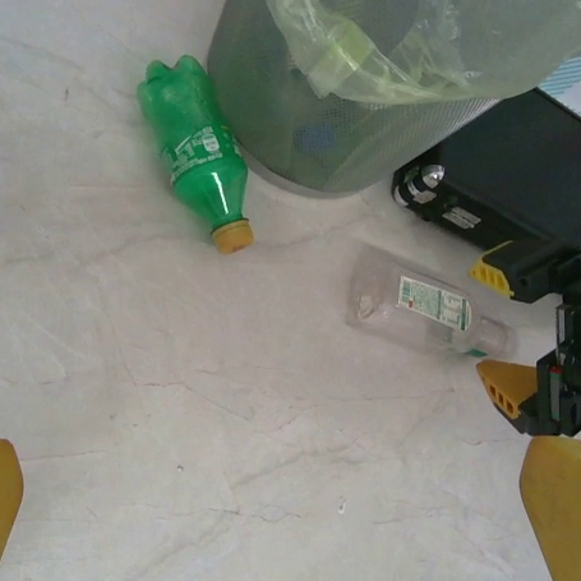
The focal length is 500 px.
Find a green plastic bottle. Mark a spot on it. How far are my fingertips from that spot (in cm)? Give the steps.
Where the fingertips would meet: at (270, 465), depth ≈ 9.3 cm
Green plastic bottle: at (178, 101), depth ≈ 38.9 cm
Forward = object depth − fingertip depth = 38.9 − 9.3 = 29.6 cm
Right of the fingertips ≈ -6.9 cm
Down from the fingertips ≈ -17.1 cm
Distance = √(forward² + right² + down²) = √(29.6² + (-6.9)² + (-17.1)²) = 34.9 cm
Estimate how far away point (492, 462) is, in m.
0.47
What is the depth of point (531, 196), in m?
0.51
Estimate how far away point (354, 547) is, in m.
0.39
